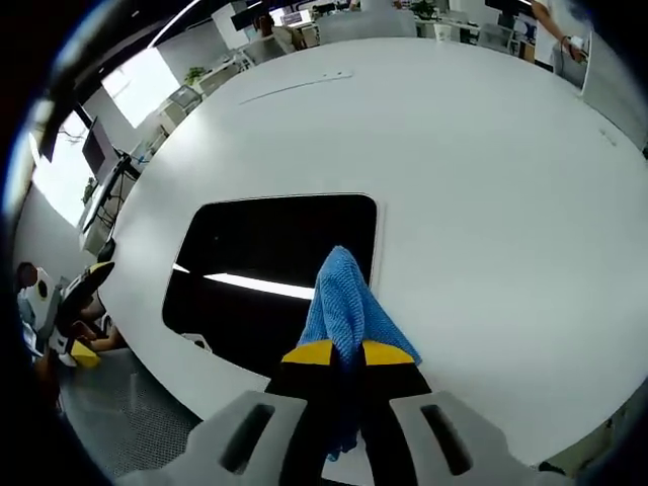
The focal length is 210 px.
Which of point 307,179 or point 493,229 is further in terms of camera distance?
point 307,179

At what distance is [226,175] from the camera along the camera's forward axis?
0.26 metres

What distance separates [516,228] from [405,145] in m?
0.14

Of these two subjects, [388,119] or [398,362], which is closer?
[398,362]

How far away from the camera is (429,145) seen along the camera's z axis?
0.643ft

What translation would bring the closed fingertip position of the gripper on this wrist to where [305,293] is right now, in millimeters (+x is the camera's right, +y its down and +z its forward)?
(-33, -22, 24)

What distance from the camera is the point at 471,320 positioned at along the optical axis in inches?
4.58

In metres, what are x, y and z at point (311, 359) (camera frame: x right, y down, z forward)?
(-0.010, 0.049, 0.082)

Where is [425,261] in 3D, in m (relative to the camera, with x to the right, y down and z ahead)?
(0.065, 0.011, 0.143)

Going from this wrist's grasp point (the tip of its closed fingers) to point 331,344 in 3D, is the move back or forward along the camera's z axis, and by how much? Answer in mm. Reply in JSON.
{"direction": "back", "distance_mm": 34}

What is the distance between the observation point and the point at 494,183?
15.7 centimetres

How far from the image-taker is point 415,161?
189 millimetres

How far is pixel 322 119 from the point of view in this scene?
0.868ft

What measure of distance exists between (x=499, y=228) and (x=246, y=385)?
239 mm

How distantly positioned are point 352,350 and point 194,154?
18.38 inches

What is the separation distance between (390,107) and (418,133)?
0.249 feet

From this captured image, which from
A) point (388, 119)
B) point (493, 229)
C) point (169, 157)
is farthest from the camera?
point (169, 157)

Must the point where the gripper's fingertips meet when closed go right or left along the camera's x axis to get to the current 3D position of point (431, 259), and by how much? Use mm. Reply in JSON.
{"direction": "right", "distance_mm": 58}

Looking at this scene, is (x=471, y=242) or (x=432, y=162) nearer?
(x=471, y=242)

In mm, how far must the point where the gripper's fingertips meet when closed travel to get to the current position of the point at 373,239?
70

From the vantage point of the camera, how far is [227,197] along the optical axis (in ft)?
0.77

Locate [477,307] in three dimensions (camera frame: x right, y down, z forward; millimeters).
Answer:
(97, 42, 119)

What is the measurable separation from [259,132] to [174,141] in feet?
1.57

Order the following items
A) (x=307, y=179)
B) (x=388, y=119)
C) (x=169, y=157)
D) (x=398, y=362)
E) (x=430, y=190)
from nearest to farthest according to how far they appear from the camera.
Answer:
1. (x=398, y=362)
2. (x=430, y=190)
3. (x=307, y=179)
4. (x=388, y=119)
5. (x=169, y=157)

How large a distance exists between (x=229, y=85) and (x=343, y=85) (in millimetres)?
744

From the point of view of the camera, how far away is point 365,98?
0.901 feet

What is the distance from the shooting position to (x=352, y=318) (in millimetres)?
102
